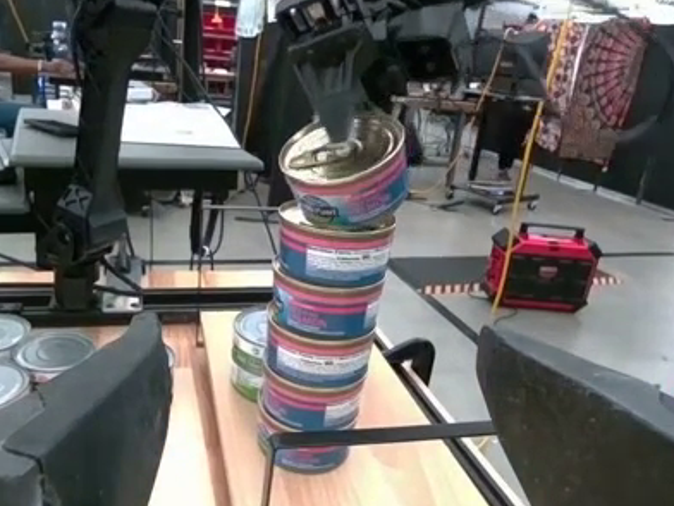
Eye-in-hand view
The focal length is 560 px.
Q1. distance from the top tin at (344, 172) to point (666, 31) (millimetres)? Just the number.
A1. 5902

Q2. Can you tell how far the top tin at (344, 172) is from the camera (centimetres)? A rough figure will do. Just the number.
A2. 37

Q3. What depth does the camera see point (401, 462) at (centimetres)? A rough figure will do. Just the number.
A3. 48

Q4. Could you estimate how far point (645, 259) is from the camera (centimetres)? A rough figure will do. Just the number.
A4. 414

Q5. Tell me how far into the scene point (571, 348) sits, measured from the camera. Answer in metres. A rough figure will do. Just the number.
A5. 2.69

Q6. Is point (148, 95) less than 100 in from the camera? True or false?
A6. True.

